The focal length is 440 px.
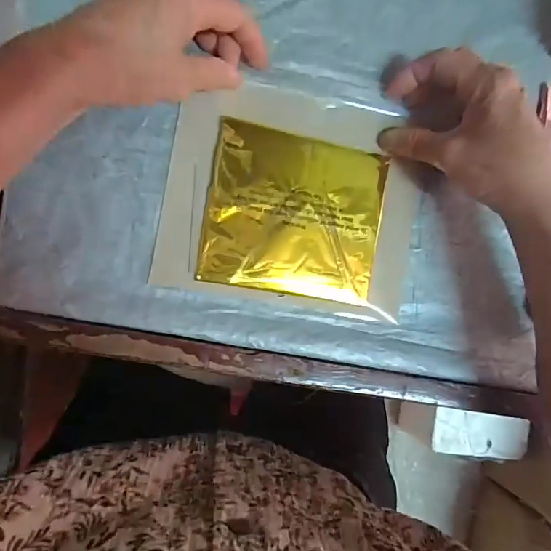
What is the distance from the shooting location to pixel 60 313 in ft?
0.975

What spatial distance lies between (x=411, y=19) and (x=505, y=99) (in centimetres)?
13.0

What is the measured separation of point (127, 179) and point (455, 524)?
1.221 metres

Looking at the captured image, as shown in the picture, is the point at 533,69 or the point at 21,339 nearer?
the point at 21,339

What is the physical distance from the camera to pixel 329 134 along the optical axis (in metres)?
0.356

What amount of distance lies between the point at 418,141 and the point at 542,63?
0.506 feet

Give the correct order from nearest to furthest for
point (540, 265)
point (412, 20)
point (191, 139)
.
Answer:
point (540, 265) < point (191, 139) < point (412, 20)

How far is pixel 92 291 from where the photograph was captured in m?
0.305

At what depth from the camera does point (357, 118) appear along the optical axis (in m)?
0.355

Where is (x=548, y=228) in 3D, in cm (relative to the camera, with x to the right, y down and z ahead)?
(17.1, -2.9, 27.3)

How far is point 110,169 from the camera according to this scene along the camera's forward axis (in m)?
0.317

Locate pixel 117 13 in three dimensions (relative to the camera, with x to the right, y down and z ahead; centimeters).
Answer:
(-9.0, -14.9, 24.9)

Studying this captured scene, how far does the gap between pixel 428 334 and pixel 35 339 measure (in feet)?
0.950

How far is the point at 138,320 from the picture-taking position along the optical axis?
30.8 centimetres

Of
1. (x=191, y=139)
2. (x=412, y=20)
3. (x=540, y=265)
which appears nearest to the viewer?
(x=540, y=265)

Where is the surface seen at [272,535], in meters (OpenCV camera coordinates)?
(-0.002, 0.147, 0.246)

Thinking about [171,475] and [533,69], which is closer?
[171,475]

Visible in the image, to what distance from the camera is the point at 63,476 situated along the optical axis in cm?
26.4

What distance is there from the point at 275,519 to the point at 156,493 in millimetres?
78

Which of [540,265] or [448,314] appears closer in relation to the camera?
[540,265]

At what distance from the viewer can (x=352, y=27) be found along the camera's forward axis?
13.81 inches

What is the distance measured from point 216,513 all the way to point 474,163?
0.909 ft

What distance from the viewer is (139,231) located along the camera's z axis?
31.9cm
